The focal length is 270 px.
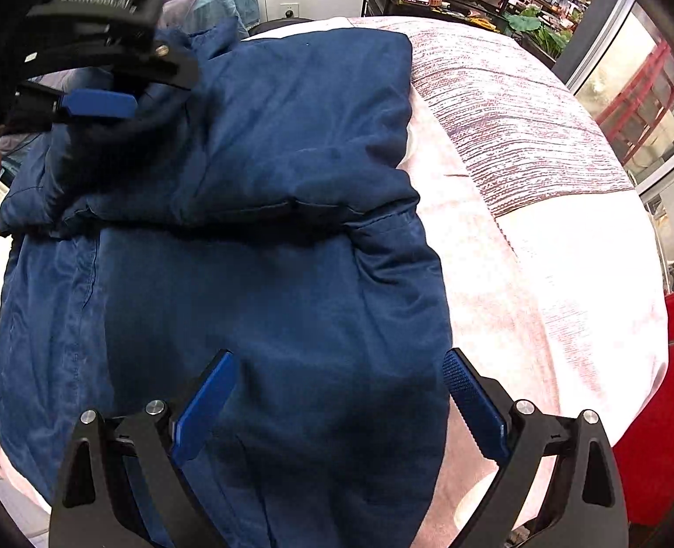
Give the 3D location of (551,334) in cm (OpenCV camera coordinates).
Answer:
(16.7, 4.6, 15.7)

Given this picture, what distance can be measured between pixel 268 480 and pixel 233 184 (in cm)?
18.2

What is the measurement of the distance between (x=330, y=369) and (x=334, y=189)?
0.100m

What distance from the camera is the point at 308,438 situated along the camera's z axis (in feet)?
0.429

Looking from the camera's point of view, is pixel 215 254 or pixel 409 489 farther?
pixel 215 254

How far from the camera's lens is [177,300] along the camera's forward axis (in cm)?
15.4

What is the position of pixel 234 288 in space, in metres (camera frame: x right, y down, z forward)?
(-0.063, 0.009, 0.159)

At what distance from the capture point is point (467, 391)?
0.288 feet

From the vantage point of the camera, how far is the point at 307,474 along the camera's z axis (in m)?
0.125

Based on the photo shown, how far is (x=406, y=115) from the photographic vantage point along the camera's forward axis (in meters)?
0.181

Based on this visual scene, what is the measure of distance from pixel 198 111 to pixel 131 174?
8.0 cm

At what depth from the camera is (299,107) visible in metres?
0.178

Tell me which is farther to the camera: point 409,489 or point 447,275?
point 447,275

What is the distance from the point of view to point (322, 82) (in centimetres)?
18.7

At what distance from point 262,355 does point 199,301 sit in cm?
5.5

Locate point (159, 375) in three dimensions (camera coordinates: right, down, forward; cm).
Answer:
(-11.4, 6.4, 13.7)

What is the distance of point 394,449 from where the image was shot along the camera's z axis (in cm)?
12.9

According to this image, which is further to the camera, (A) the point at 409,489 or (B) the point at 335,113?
(B) the point at 335,113

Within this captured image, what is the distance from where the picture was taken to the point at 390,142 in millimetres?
167

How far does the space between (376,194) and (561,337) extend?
18.1cm

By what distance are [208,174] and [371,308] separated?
0.142 m
